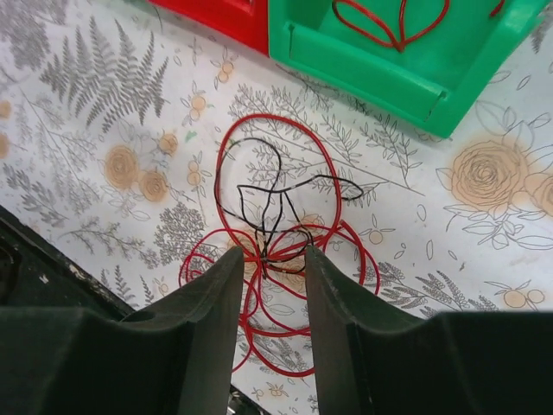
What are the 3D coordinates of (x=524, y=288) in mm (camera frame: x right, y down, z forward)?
(149, 46, 202)

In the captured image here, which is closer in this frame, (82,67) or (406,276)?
(406,276)

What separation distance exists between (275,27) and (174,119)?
126 millimetres

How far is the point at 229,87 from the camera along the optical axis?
10.33 inches

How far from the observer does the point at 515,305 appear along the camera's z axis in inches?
8.05

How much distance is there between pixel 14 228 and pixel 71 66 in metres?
0.194

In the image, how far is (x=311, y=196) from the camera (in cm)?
24.5

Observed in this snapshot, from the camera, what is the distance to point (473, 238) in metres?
0.210

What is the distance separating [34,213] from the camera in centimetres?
35.5

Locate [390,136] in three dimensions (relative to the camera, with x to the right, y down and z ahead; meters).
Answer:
(0.075, -0.049, 0.223)

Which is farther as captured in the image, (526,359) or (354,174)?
(354,174)

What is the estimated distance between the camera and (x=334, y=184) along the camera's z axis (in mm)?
238

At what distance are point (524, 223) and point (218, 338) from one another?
20.0 centimetres

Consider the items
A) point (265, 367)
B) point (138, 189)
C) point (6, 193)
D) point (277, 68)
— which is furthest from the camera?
point (6, 193)

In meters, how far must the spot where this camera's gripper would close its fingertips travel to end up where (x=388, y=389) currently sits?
0.103

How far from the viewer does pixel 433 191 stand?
0.216m

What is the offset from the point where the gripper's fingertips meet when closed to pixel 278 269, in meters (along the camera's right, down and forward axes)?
(0.003, 0.025, 0.108)

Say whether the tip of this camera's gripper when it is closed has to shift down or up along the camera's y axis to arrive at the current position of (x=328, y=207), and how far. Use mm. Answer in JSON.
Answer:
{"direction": "up", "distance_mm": 22}

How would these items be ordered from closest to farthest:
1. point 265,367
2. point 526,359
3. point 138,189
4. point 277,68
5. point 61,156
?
point 526,359, point 277,68, point 265,367, point 138,189, point 61,156

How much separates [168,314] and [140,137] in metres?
0.258

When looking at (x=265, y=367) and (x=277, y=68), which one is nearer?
(x=277, y=68)

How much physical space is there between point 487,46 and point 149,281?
293 mm

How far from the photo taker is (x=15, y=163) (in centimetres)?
36.1

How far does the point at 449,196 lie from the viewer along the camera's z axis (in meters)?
0.213

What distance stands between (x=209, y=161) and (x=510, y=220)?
0.212 m

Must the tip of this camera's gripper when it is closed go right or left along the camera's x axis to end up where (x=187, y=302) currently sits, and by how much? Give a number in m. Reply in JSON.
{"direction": "left", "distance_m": 0.021}

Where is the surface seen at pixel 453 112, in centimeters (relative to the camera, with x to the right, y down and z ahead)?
(8.9, -5.0, 17.1)
